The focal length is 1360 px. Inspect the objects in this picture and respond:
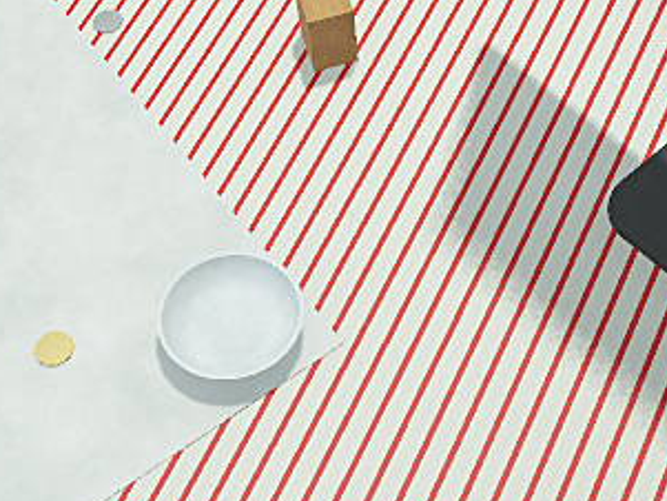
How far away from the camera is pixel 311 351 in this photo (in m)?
0.785

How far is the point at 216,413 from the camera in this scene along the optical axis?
2.518 ft

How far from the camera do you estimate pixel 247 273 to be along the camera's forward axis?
0.807m

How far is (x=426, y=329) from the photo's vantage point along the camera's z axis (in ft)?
2.587

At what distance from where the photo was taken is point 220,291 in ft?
2.648
